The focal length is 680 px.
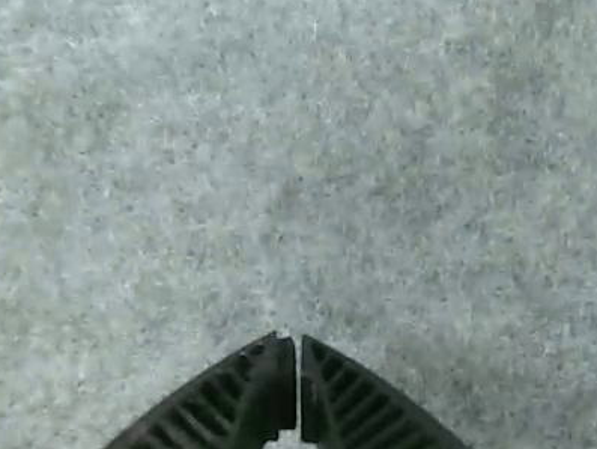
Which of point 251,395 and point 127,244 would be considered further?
point 127,244

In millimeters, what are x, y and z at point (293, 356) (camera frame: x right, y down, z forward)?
(-1, 25, 130)

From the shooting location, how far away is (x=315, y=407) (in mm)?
116

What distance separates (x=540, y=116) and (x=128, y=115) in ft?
0.30

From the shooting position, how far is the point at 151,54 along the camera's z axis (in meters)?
0.15

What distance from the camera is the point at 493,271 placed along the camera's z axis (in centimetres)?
14.8

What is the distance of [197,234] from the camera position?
0.495 ft

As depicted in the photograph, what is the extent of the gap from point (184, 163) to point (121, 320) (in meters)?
0.04

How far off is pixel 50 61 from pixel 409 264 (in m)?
0.09

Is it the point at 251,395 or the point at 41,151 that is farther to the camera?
the point at 41,151

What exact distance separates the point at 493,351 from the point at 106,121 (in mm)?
99

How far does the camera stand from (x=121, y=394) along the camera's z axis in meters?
0.15

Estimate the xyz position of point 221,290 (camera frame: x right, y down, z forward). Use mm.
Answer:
(-17, 14, 150)

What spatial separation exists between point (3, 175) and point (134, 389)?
0.05 m

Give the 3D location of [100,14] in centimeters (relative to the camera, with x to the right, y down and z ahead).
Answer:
(-4.3, -4.6, 15.6)

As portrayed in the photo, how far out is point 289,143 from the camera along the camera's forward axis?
15.3 cm

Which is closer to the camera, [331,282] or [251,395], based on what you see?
[251,395]

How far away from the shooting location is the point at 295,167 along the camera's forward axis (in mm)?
152

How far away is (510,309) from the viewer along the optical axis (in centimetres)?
14.8

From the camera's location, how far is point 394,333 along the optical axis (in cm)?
14.8

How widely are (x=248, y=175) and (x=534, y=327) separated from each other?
7.1cm
